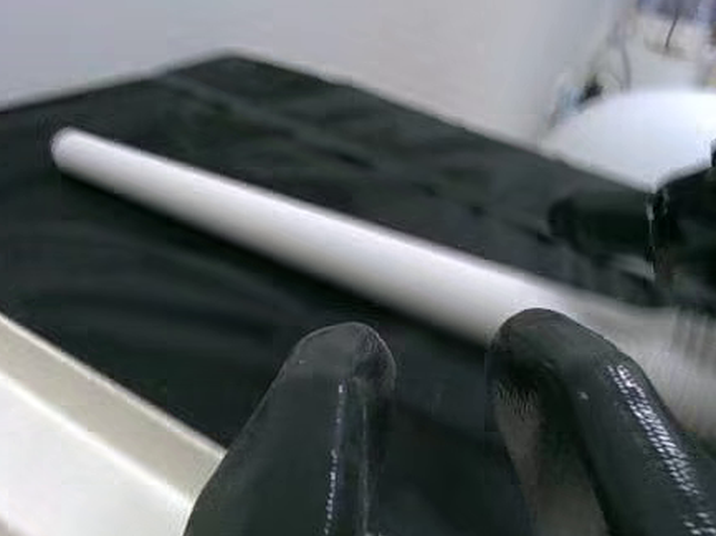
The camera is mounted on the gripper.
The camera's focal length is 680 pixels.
does the spot at pixel <215, 265> sit closer to the lens than the spot at pixel <614, 482> does -> Nope
